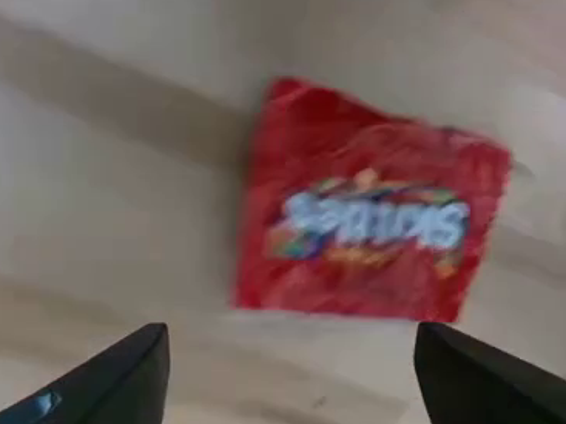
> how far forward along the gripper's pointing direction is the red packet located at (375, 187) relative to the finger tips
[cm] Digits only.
5.6
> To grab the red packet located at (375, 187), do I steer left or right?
right
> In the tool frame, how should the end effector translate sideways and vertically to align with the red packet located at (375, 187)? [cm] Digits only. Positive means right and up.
[2.5, 2.4]
